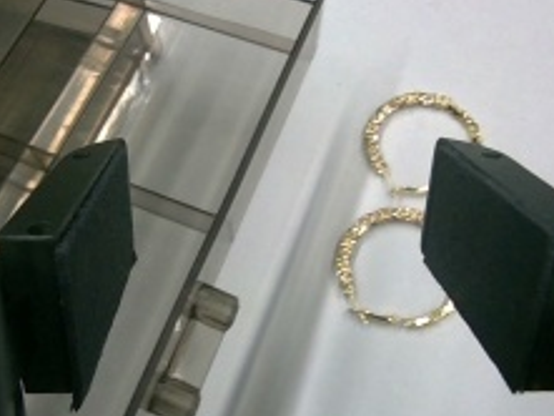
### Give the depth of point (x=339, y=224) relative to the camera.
about 20.2 cm

